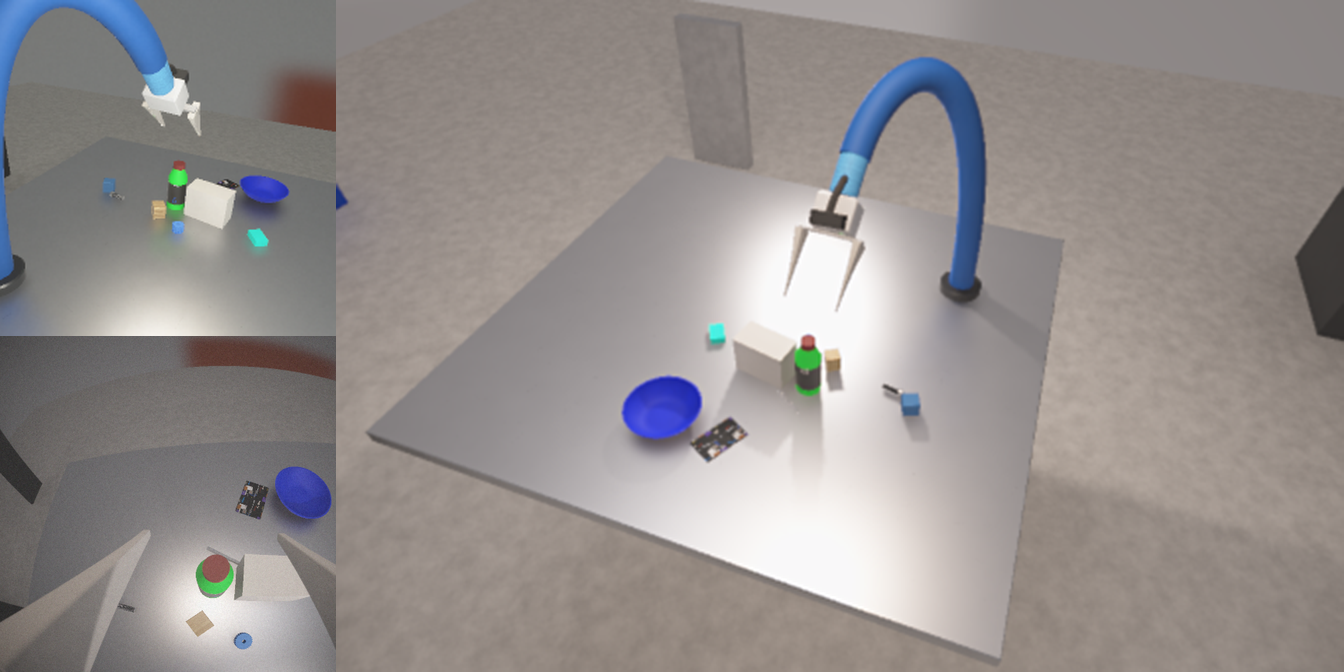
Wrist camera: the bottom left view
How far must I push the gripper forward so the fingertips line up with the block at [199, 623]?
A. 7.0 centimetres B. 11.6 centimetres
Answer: A.
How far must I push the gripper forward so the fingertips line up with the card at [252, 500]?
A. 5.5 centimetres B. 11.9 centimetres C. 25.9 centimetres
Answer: C.
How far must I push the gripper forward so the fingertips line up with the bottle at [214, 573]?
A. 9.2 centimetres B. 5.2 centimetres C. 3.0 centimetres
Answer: B.
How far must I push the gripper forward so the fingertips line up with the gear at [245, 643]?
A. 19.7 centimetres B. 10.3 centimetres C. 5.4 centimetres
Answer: C.
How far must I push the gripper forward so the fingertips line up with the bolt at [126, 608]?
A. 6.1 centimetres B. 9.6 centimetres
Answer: B.
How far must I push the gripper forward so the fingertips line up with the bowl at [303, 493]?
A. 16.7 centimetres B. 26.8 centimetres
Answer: B.
